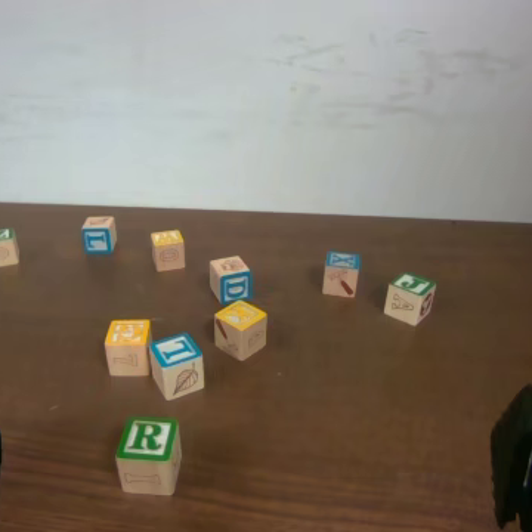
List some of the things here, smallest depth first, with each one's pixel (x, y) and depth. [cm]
wooden letter block: [148, 457], 26.0 cm
wooden letter block: [178, 371], 33.0 cm
wooden letter block: [126, 342], 35.0 cm
wooden letter block: [240, 328], 36.1 cm
wooden letter block: [410, 297], 40.0 cm
wooden letter block: [229, 278], 43.3 cm
wooden letter block: [342, 269], 44.0 cm
wooden letter block: [167, 247], 48.7 cm
wooden letter block: [99, 232], 52.3 cm

